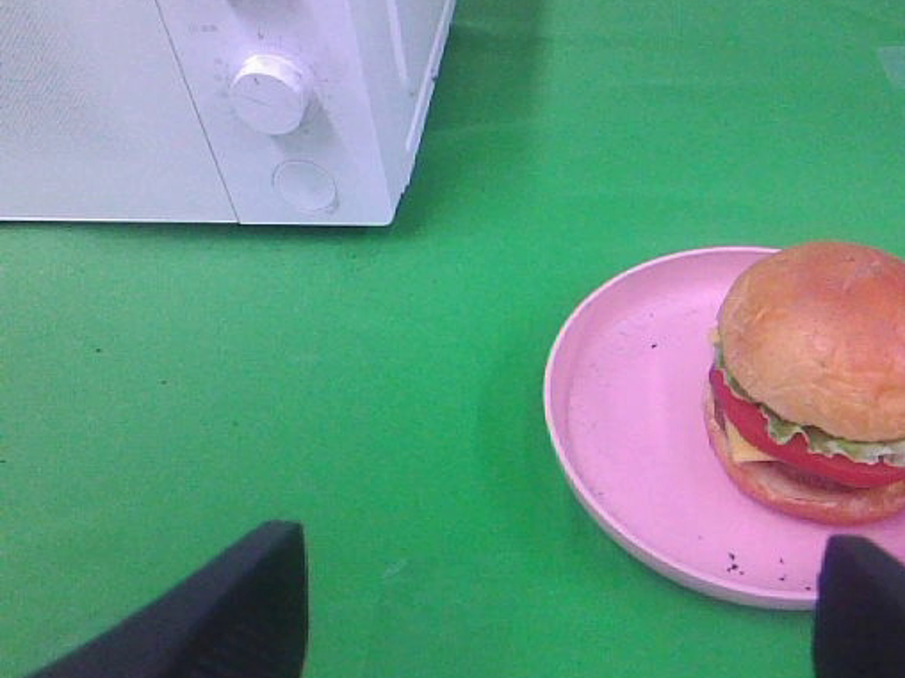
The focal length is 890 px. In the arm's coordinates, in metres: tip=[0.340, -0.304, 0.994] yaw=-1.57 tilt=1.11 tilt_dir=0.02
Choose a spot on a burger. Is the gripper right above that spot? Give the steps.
Burger: pixel (841, 379)
Spot straight below the gripper: below the picture
Gap right in the picture ~ 0.105 m
Gap up in the picture ~ 0.169 m
Picture right, in the arm's axes = (cos(yaw), sin(yaw)) = (cos(-1.57), sin(-1.57)) = (0.001, -1.000)
Picture up, in the arm's axes = (-sin(yaw), cos(yaw)) = (1.000, 0.001)
Move = gap right * picture right + gap up * picture up = 0.105 * (0.001, -1.000) + 0.169 * (1.000, 0.001) = (0.169, -0.105) m
Goal = tip + move = (0.340, -0.304) + (0.169, -0.105) = (0.509, -0.409) m
Length of the move = sqrt(0.169**2 + (-0.105)**2) = 0.199 m
Lined up (within 0.02 m)? 0.199 >= 0.02, so no
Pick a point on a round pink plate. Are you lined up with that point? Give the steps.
Round pink plate: pixel (633, 401)
Spot straight below the gripper: below the picture
Gap right in the picture ~ 0.032 m
Gap up in the picture ~ 0.231 m
Picture right, in the arm's axes = (cos(yaw), sin(yaw)) = (cos(-1.57), sin(-1.57)) = (0.001, -1.000)
Picture up, in the arm's axes = (-sin(yaw), cos(yaw)) = (1.000, 0.001)
Move = gap right * picture right + gap up * picture up = 0.032 * (0.001, -1.000) + 0.231 * (1.000, 0.001) = (0.231, -0.032) m
Goal = tip + move = (0.340, -0.304) + (0.231, -0.032) = (0.571, -0.336) m
Length of the move = sqrt(0.231**2 + (-0.032)**2) = 0.233 m
Lined up (within 0.02 m)? 0.233 >= 0.02, so no
